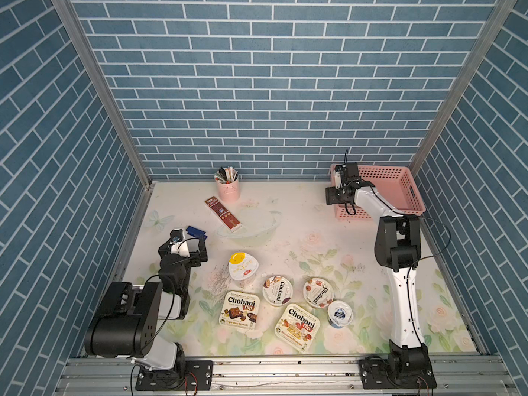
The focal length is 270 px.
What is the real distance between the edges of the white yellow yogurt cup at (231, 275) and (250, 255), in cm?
8.5
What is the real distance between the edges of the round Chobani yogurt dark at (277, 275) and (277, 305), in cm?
9.1
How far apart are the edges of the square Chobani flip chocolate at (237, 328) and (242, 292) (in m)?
0.102
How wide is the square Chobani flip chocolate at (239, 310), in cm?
11.5
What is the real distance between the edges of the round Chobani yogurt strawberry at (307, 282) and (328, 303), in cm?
8.8
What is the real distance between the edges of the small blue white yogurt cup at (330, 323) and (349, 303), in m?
0.081
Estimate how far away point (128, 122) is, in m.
1.036
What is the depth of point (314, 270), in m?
0.956
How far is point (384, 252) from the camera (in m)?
0.666
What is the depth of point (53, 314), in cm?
72.0
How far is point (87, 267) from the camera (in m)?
0.863
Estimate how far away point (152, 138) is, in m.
1.094
